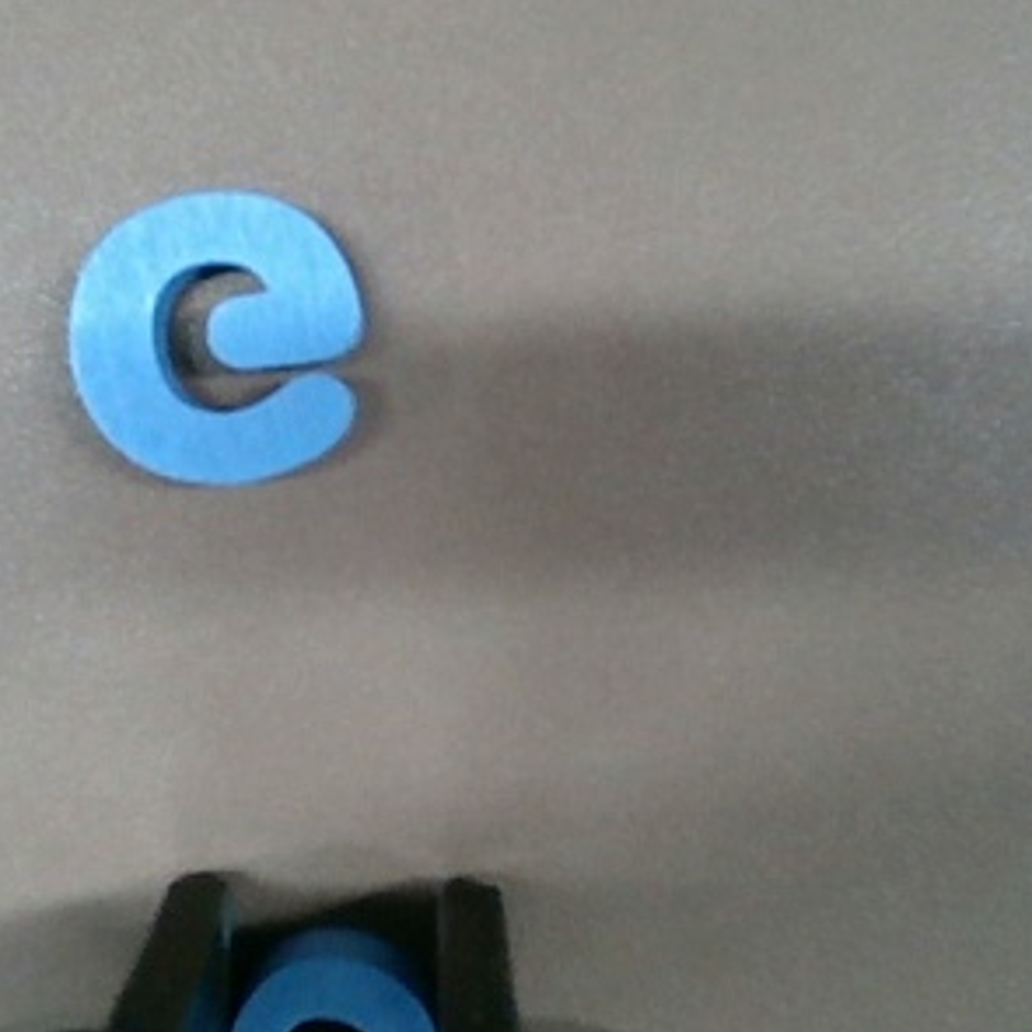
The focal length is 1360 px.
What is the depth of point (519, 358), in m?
0.154
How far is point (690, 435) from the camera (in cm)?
15.4
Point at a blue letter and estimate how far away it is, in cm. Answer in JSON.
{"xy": [309, 320], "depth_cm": 14.6}
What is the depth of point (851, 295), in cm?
15.3
